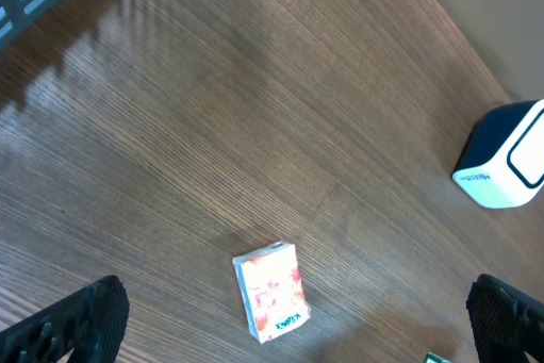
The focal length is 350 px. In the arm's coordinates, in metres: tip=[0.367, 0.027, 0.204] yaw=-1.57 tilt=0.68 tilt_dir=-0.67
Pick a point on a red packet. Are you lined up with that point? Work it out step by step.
Red packet: pixel (267, 268)
Where the gripper would land if it went straight down: (180, 225)
Offset right in the image ≈ 0.068 m
Offset up in the image ≈ -0.036 m
Image right, in the arm's axes = (cos(yaw), sin(yaw)) = (cos(-1.57), sin(-1.57)) = (0.001, -1.000)
Image up, in the arm's axes = (-sin(yaw), cos(yaw)) = (1.000, 0.001)
Move = offset right * image right + offset up * image up = 0.068 * (0.001, -1.000) + (-0.036) * (1.000, 0.001) = (-0.036, -0.068) m
Target = tip + move = (0.367, 0.027) + (-0.036, -0.068) = (0.331, -0.041) m
Distance to move = sqrt((-0.036)^2 + (-0.068)^2) = 0.077 m
Lined up (within 0.02 m)? 0.077 >= 0.02, so no
